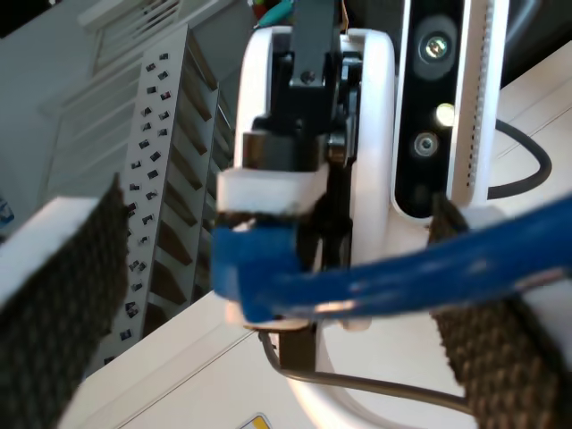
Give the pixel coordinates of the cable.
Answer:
[393, 278]

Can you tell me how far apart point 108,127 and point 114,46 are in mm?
587

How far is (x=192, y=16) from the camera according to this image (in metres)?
3.71

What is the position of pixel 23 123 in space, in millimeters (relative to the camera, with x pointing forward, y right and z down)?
(3574, -1750, -579)

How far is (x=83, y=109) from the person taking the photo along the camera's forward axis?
357.4 cm

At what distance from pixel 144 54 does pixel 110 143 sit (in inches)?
26.03

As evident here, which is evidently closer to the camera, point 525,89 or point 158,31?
point 525,89

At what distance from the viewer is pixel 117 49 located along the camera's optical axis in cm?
368.0

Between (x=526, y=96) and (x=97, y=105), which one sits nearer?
(x=526, y=96)

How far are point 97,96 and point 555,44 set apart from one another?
2.82 metres

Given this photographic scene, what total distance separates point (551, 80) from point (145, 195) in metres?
2.24

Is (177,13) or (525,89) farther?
(177,13)

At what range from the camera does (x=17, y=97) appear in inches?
143.03

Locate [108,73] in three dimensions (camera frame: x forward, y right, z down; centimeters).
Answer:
(363.0, -121.7, -92.0)

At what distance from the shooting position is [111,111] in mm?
3556

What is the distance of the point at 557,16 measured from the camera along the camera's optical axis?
5.048 ft

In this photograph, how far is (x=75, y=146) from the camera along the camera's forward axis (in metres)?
3.51

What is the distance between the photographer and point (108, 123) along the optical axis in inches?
139.22
